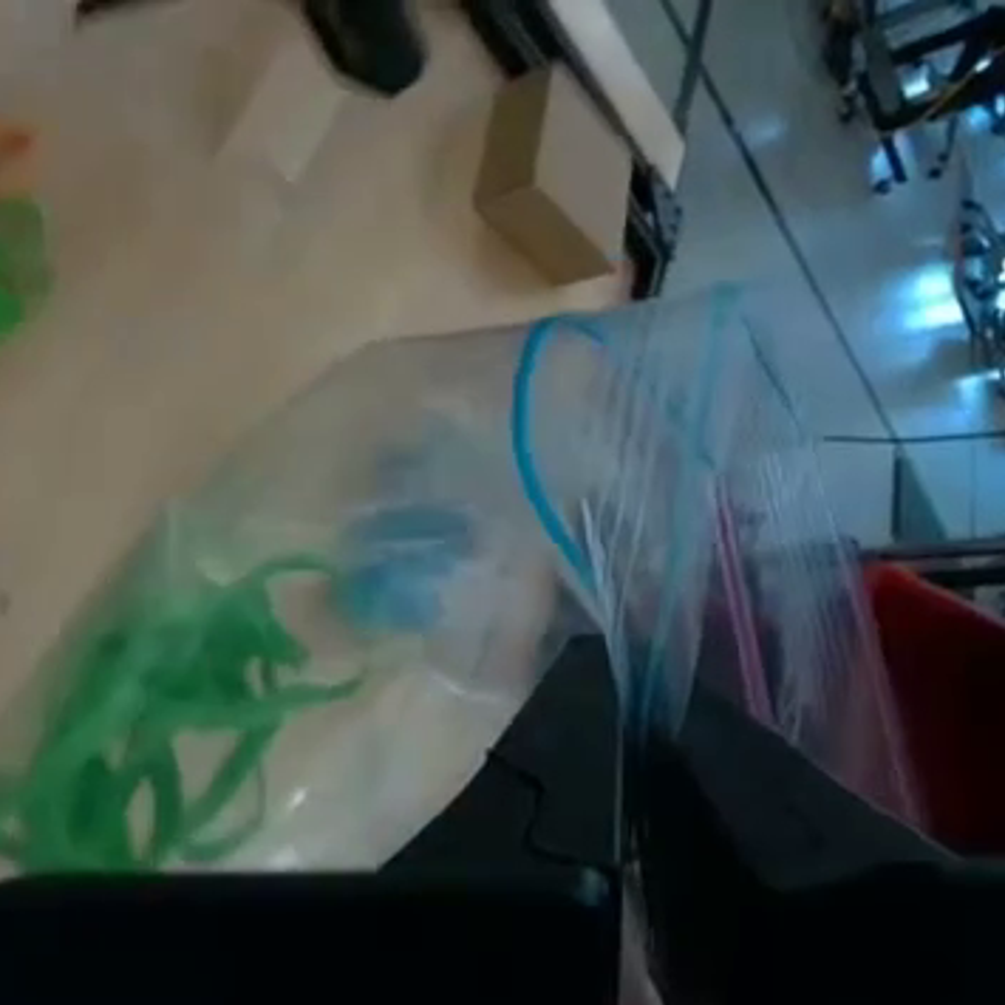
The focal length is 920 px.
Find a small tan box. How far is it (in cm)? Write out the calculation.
Location: (553, 182)
Opposite edges: (542, 271), (566, 69)
Size in pixels = sqrt((566 - 542)**2 + (271 - 69)**2) = 203 px
Real size ~ 13.9 cm
Depth = focal length * real size / size in pixels = 920 * 13.9 / 203 = 63.0 cm
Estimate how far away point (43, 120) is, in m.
0.382
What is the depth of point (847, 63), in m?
4.340
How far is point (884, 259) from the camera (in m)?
4.573
